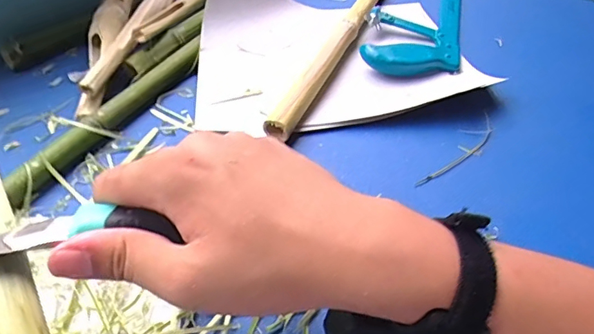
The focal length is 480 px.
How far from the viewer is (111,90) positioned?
475mm

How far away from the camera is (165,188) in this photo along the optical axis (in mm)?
213

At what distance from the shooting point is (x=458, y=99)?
460mm

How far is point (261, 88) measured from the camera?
1.594 feet

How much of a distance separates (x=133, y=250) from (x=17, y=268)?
49 mm

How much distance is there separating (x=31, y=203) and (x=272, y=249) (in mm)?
248

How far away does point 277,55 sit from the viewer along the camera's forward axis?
52.2 cm

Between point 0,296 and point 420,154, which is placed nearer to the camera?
point 0,296

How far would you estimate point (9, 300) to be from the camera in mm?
209

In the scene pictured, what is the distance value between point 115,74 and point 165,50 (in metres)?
0.057

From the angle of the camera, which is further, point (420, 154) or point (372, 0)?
point (372, 0)

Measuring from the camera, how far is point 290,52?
0.526m

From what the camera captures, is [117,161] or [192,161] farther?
[117,161]

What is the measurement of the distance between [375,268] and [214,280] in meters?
0.068

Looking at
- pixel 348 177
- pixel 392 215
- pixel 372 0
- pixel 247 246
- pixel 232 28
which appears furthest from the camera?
pixel 372 0

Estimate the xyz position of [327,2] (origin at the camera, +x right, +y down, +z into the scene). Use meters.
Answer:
(0.042, -0.221, 0.640)

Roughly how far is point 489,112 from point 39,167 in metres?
0.402

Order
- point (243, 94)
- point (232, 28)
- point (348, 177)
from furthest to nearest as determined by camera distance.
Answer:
point (232, 28), point (243, 94), point (348, 177)

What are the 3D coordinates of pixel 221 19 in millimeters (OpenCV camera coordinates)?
(-79, -159, 528)

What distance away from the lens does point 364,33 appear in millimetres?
554

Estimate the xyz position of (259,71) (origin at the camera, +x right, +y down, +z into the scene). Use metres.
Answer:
(-0.037, -0.099, 0.503)

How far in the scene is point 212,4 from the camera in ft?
1.741

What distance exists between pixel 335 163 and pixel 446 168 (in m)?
0.098
